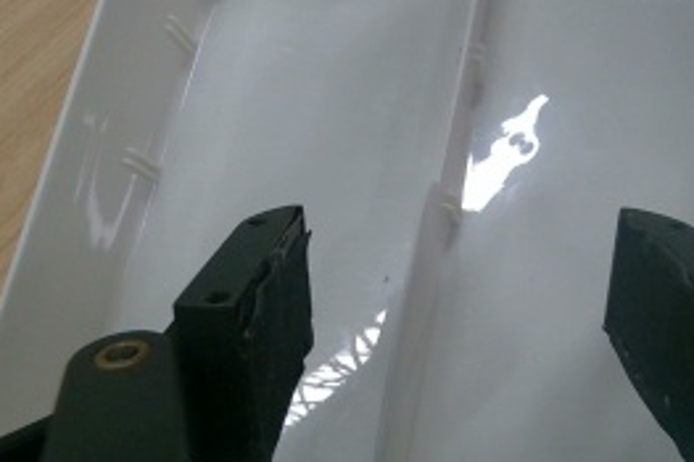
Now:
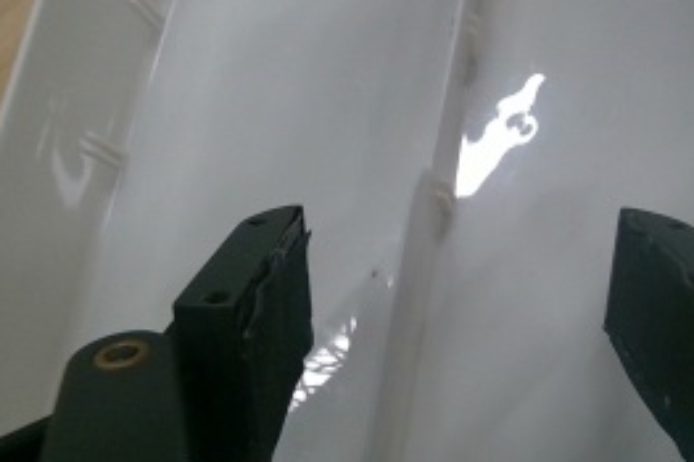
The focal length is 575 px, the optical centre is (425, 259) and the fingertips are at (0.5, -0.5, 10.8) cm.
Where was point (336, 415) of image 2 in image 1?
[349, 414]
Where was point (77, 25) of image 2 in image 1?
[122, 51]
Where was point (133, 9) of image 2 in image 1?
[170, 36]
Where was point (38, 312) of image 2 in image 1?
[79, 315]
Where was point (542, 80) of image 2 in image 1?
[544, 101]
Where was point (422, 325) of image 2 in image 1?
[428, 326]
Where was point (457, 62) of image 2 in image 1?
[465, 85]
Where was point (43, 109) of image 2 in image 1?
[91, 127]
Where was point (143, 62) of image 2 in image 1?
[178, 84]
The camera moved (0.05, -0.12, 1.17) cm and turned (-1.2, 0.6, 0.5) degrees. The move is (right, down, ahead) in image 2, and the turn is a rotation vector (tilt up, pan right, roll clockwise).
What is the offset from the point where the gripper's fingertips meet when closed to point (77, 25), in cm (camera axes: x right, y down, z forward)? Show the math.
Same point in image 1: (122, 51)
Lens distortion: small
Corrected for the turn = (122, 51) rotated by (1.2, -0.6, -0.5) degrees = (110, 39)
Shift in x = 110 − 77 = 33 px
Pixels from centre = 110 − 425 = -315 px
Depth = (focal length × move right − pixels from centre × move ahead) ÷ shift = (575 × 0.05 − (-315) × 1.17) ÷ 33 = (28.75 − (-368.55)) ÷ 33 = 397.3 ÷ 33 = 12.0 cm
Right of the camera = (x − centre x) × depth ÷ focal length = (77 − 425) × 12.0 ÷ 575 = -7.3 cm
Down from the camera = (y − centre y) × depth ÷ focal length = (25 − 259) × 12.0 ÷ 575 = -4.9 cm
Offset = (right, down, depth) − fingertips = (-7.3, -4.9, 12.0) − (0.5, -0.5, 10.8) = (-7.8, -4.4, 1.2) cm
Between the fingers? no
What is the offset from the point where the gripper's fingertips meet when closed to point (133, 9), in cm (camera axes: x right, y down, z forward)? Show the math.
Same point in image 1: (170, 36)
Lens distortion: small
Corrected for the turn = (170, 36) rotated by (1.2, -0.6, -0.5) degrees = (159, 23)
Shift in x = 159 − 133 = 26 px
Pixels from centre = 159 − 425 = -266 px
Depth = (focal length × move right − pixels from centre × move ahead) ÷ shift = (575 × 0.05 − (-266) × 1.17) ÷ 26 = (28.75 − (-311.22)) ÷ 26 = 339.97 ÷ 26 = 13.1 cm
Right of the camera = (x − centre x) × depth ÷ focal length = (133 − 425) × 13.1 ÷ 575 = -6.7 cm
Down from the camera = (y − centre y) × depth ÷ focal length = (9 − 259) × 13.1 ÷ 575 = -5.7 cm
Offset = (right, down, depth) − fingertips = (-6.7, -5.7, 13.1) − (0.5, -0.5, 10.8) = (-7.2, -5.2, 2.3) cm
Between the fingers? no
